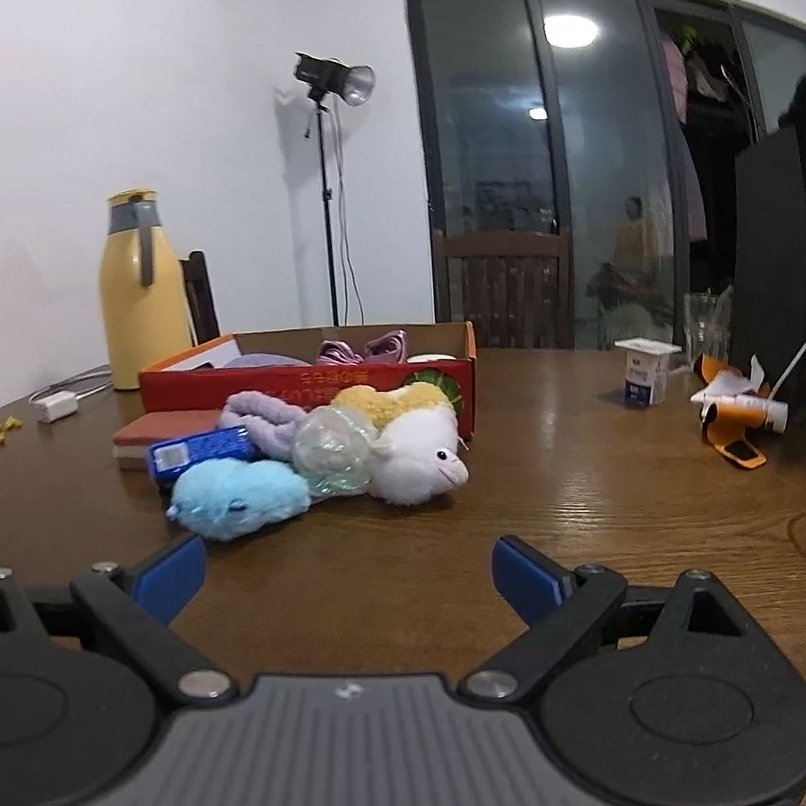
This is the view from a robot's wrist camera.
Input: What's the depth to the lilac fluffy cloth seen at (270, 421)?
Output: 14.9 inches.
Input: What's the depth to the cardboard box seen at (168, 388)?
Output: 18.1 inches.
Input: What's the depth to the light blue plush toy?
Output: 11.0 inches.
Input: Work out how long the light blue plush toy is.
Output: 3.5 inches.
